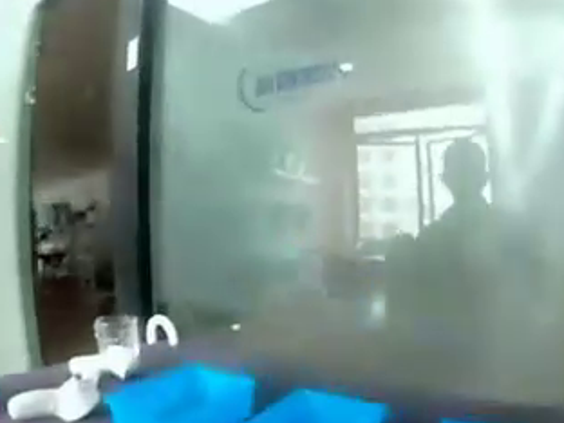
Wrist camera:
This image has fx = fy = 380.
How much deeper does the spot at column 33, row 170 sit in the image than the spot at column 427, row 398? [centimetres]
approx. 96.2 centimetres
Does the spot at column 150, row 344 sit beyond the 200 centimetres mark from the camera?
no
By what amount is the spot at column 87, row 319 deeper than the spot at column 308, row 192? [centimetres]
approx. 65.5 centimetres
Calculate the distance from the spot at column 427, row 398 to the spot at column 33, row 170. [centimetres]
approx. 170.9 centimetres
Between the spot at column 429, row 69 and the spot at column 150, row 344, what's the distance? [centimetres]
approx. 77.6 centimetres
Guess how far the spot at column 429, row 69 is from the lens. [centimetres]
approx. 55.6 centimetres
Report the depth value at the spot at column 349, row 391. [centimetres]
approx. 54.0 centimetres
